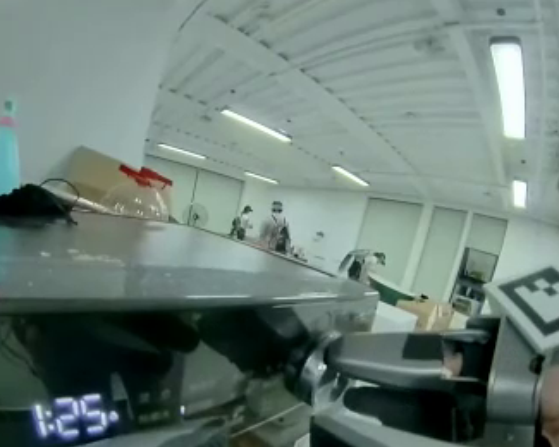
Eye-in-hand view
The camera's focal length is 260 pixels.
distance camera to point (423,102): 268.2 centimeters
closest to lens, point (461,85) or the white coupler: not visible
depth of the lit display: 6.9 centimeters
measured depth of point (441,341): 13.0 centimeters
